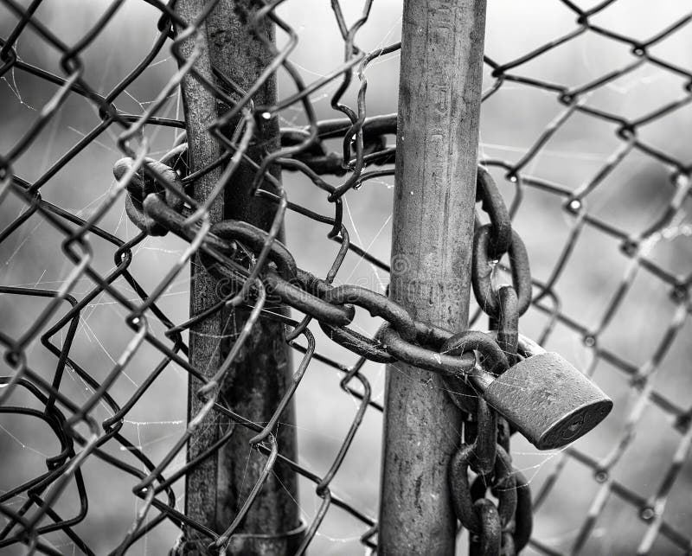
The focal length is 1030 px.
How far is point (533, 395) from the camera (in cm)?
47.0
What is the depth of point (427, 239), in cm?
49.4
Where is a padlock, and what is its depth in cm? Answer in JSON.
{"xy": [544, 397], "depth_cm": 47.0}
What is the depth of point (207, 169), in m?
0.488
